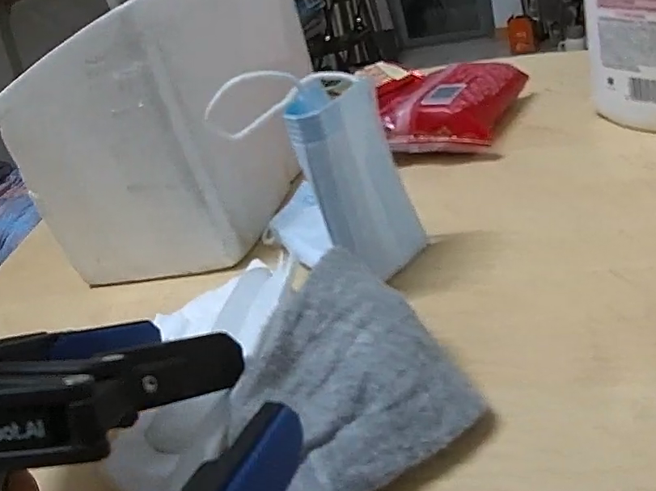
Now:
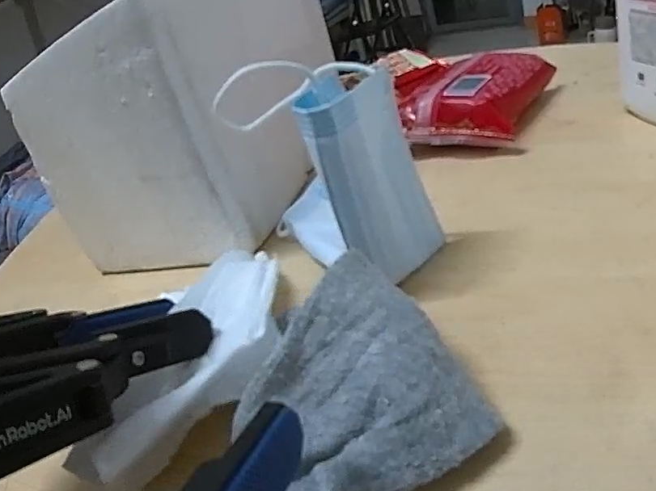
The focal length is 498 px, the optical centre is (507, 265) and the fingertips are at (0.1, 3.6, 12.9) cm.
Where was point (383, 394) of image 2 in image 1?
[373, 381]
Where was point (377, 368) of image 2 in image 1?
[366, 357]
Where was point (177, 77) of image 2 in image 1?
[166, 88]
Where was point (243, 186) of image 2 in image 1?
[229, 195]
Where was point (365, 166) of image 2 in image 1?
[351, 170]
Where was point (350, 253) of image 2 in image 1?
[337, 250]
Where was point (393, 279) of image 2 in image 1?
[379, 275]
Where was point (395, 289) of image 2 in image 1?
[381, 284]
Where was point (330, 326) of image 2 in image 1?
[319, 319]
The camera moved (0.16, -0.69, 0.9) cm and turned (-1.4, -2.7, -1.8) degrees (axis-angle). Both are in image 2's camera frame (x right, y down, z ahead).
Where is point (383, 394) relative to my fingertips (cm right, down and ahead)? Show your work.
In image 1: (373, 381)
Lens distortion: small
Without the rotation = (373, 381) rotated by (1.4, 2.7, 1.8) degrees = (395, 363)
Shift in y = 363 - 394 = -31 px
Pixels from centre = 363 - 265 = 98 px
Depth = (focal length * move down - pixels from centre * move ahead) / shift = (498 * (-0.69) - 98 * 0.9) / (-31) = (-343.62 - 88.2) / (-31) = -431.82 / (-31) = 13.9 cm
Right of the camera: about -3.6 cm
Down from the camera: about 3.8 cm
From the fingertips = (right, down, depth) - fingertips = (-3.6, 3.8, 13.9) - (0.1, 3.6, 12.9) = (-3.7, 0.2, 1.0) cm
If I closed now, would that point be between the fingertips? maybe
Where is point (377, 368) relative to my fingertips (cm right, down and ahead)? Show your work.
In image 1: (366, 357)
Lens distortion: small
Without the rotation = (366, 357) rotated by (1.4, 2.7, 1.8) degrees = (389, 339)
Shift in y = 339 - 368 = -29 px
Pixels from centre = 339 - 265 = 74 px
Depth = (focal length * move down - pixels from centre * move ahead) / shift = (498 * (-0.69) - 74 * 0.9) / (-29) = (-343.62 - 66.6) / (-29) = -410.22 / (-29) = 14.1 cm
Right of the camera: about -3.9 cm
Down from the camera: about 3.1 cm
From the fingertips = (right, down, depth) - fingertips = (-3.9, 3.1, 14.1) - (0.1, 3.6, 12.9) = (-4.0, -0.5, 1.2) cm
If I closed now, would that point be between the fingertips? maybe
